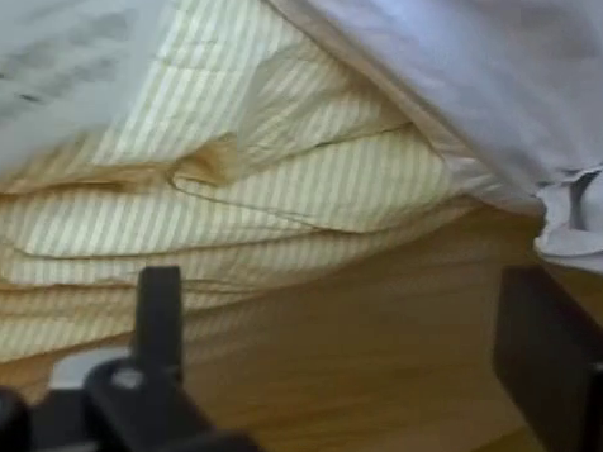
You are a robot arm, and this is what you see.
Question: Tell which is farther away: the surface at x=597, y=163 or the surface at x=364, y=326.
Answer: That would be the surface at x=364, y=326.

Question: What distance separates the surface at x=179, y=76 from the camera? No need to be exact.
Answer: Maybe 0.40 m.

Question: Distance of the surface at x=414, y=334 from the lens? No need to be exact.
Answer: It's 0.77 m away.

Question: For the log: distance between the surface at x=364, y=326 and the surface at x=423, y=76? No need to be exact.
Answer: 0.31 m

Question: What's the camera's distance to the surface at x=14, y=417? No need to be exact.
Answer: Roughly 0.11 m.

Question: Depth estimate for the surface at x=599, y=87, please. No need to be exact.
Answer: Somewhere near 0.52 m.

